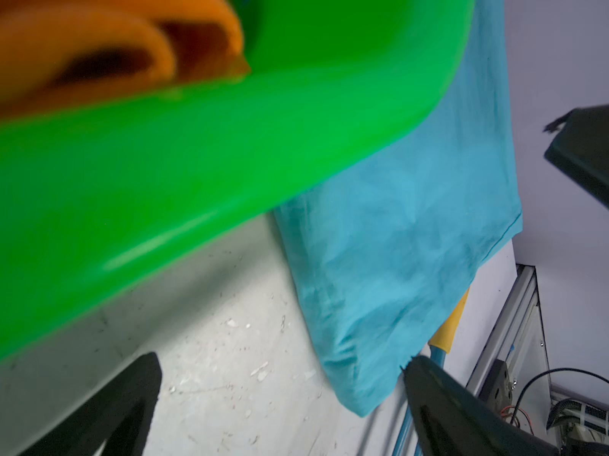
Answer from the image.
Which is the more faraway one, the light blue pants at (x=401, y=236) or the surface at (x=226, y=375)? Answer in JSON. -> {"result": "light blue pants at (x=401, y=236)"}
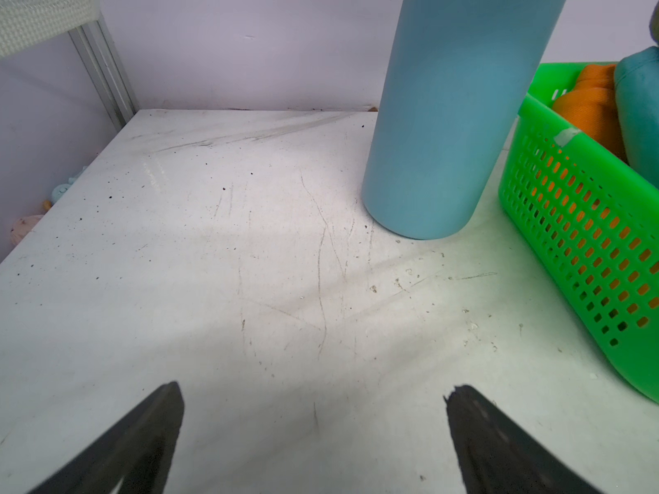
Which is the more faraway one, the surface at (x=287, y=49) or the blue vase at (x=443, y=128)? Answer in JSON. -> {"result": "surface at (x=287, y=49)"}
